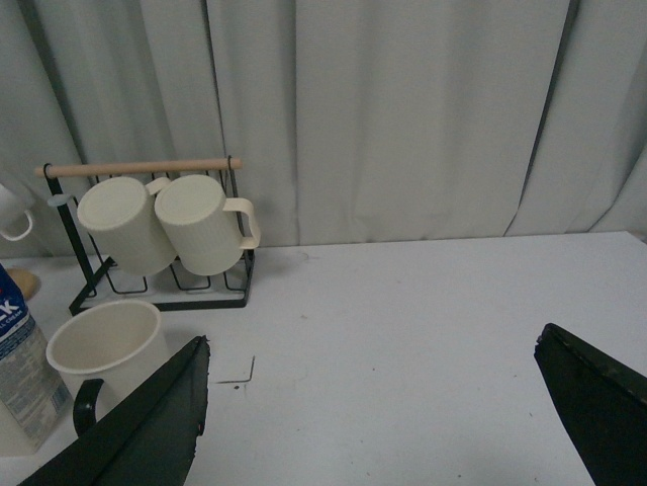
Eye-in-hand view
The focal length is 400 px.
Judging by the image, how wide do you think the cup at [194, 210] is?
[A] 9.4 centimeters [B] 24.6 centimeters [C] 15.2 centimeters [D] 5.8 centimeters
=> [A]
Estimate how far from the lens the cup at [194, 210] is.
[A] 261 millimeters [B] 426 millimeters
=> [B]
